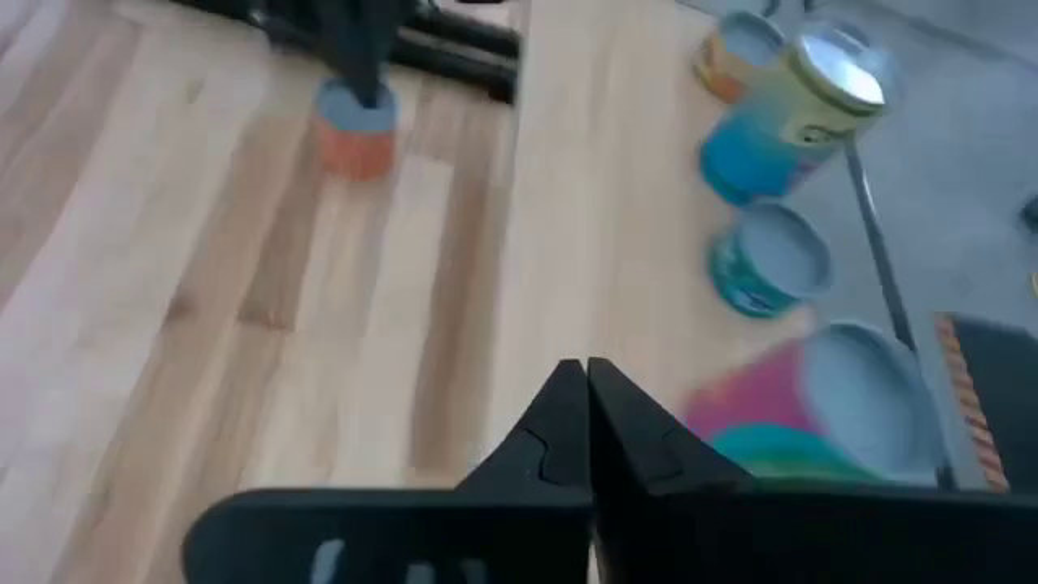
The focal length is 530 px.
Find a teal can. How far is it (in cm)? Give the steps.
Location: (769, 257)
Edges: (733, 228), (804, 299)
Apparent size = √((804 - 733)² + (299 - 228)²) = 100 px
True size ≈ 5.4 cm
Distance from the camera = focal length · true size / apparent size = 530 · 5.4 / 100 = 28.6 cm
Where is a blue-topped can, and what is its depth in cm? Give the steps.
Location: (819, 96)
Edges: (757, 84), (833, 150)
Apparent size = √((833 - 757)² + (150 - 84)²) = 101 px
True size ≈ 5.6 cm
Distance from the camera = focal length · true size / apparent size = 530 · 5.6 / 101 = 29.4 cm
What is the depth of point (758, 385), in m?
0.217
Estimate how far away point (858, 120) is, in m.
0.278
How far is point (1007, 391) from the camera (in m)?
1.702
